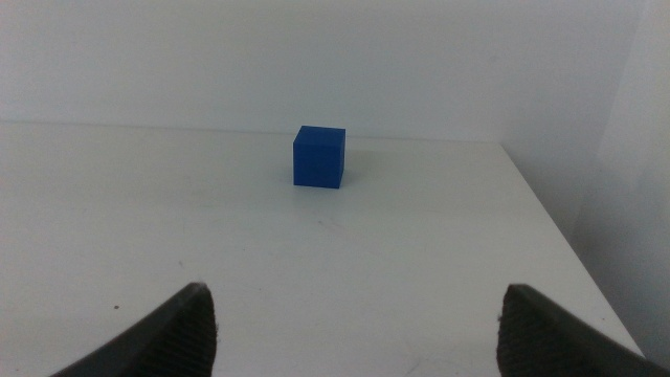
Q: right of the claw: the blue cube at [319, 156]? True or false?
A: False.
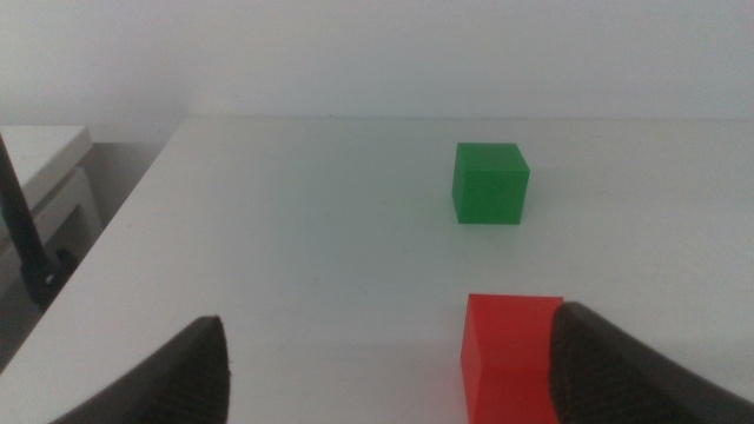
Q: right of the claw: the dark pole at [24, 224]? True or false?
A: False.
